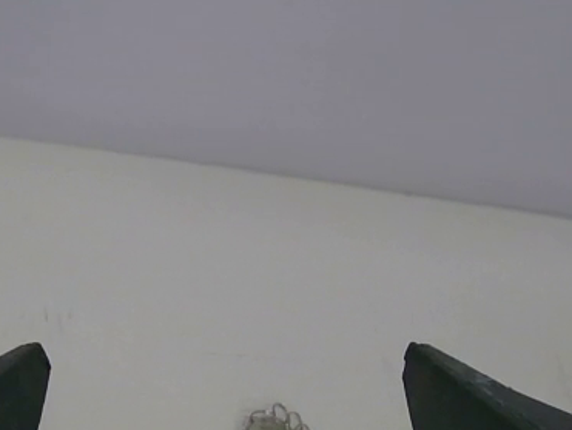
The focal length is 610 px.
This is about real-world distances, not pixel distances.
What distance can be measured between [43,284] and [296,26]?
0.336 meters

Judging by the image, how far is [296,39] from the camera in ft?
1.998

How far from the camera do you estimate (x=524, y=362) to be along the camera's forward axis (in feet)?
2.156

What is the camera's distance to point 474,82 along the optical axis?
688 mm

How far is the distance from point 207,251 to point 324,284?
12.8 centimetres

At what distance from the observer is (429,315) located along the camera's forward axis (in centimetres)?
65.9

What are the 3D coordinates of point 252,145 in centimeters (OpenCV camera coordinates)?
(-4.0, -7.7, 69.8)

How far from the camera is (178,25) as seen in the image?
57.4 centimetres

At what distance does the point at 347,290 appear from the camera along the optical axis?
643 millimetres

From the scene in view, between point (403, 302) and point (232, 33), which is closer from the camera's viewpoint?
point (232, 33)

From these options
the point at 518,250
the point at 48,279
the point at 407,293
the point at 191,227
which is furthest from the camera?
the point at 518,250

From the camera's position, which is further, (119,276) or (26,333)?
(119,276)

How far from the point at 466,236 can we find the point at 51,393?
531 mm

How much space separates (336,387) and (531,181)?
431 millimetres

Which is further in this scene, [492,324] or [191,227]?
[492,324]

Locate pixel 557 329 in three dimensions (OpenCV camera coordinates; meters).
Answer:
(0.311, 0.132, 0.712)

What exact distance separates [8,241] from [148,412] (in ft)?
0.688

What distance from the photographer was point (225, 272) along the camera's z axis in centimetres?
60.2

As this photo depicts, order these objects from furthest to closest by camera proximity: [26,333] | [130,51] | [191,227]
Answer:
[191,227] → [130,51] → [26,333]

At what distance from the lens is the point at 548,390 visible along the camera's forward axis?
0.640m

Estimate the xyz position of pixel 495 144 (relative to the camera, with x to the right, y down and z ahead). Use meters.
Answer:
(0.249, -0.082, 0.761)

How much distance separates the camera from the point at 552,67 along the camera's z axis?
691 millimetres

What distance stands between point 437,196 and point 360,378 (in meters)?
0.326
